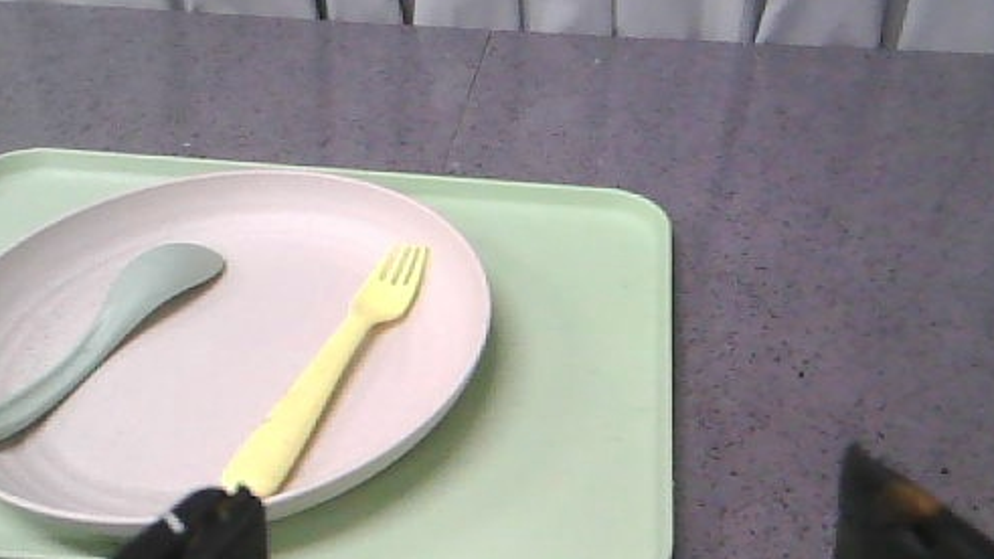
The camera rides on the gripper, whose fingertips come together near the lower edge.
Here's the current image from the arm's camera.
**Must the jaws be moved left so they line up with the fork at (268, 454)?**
Yep.

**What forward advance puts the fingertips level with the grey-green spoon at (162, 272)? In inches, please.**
About 13.1 inches.

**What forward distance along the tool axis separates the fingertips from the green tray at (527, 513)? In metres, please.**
About 0.218 metres.

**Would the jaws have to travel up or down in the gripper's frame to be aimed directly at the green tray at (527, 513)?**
Down.

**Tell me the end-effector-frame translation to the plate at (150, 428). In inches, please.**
Left by 6.1 inches, down by 4.9 inches, forward by 10.0 inches.

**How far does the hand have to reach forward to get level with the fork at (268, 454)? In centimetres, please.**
About 23.3 centimetres.

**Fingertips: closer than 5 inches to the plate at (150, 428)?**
Nope.

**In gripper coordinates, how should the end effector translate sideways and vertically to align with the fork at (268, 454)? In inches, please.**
Left by 4.0 inches, down by 4.9 inches.

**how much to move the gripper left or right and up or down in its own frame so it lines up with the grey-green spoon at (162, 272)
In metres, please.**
Left by 0.172 metres, down by 0.088 metres.

